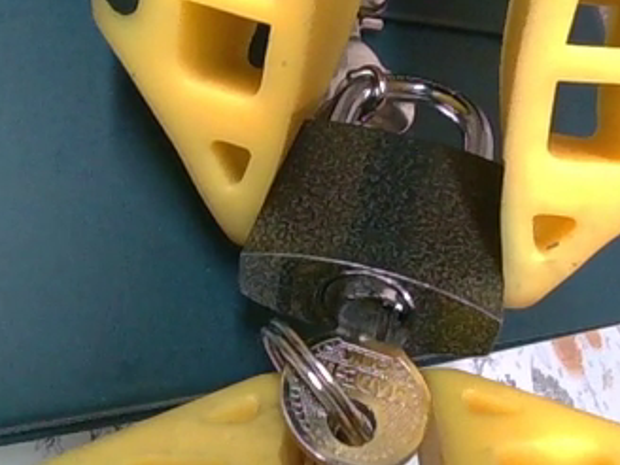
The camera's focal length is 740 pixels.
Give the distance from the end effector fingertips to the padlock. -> Close to 2.3 centimetres.
